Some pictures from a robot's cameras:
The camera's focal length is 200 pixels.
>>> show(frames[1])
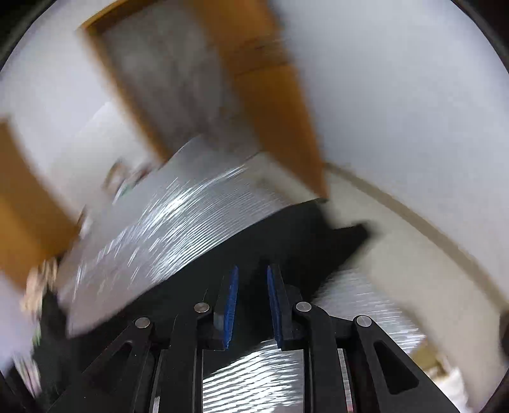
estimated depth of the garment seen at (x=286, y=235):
0.22 metres.
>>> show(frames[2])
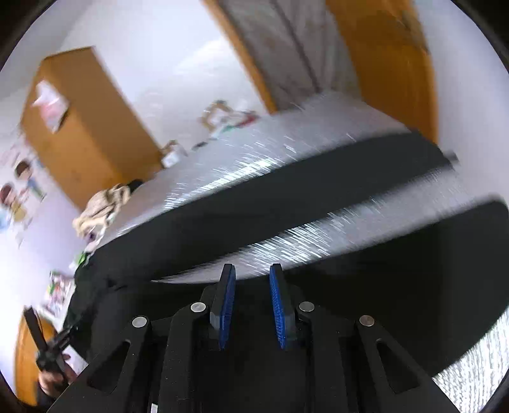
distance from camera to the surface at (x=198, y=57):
0.98 metres.
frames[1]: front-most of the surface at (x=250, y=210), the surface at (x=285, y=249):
The surface at (x=285, y=249).
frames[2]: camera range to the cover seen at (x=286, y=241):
0.20 metres.
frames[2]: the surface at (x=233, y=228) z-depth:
0.25 metres.
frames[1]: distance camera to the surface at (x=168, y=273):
0.25 metres.
